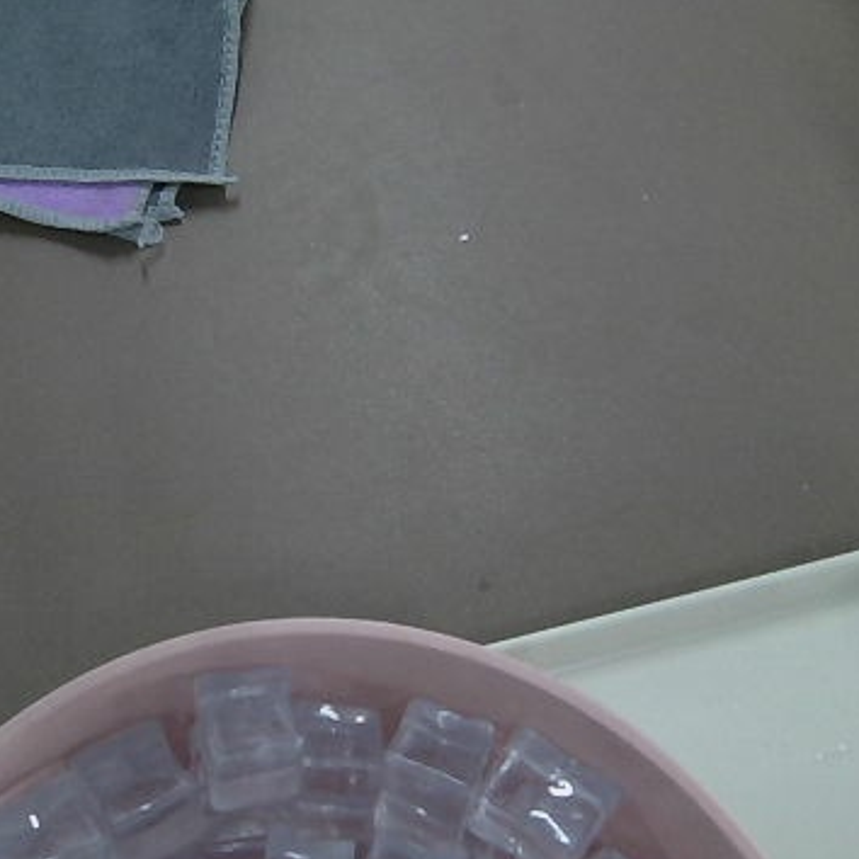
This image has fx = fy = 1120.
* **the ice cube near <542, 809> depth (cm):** 24
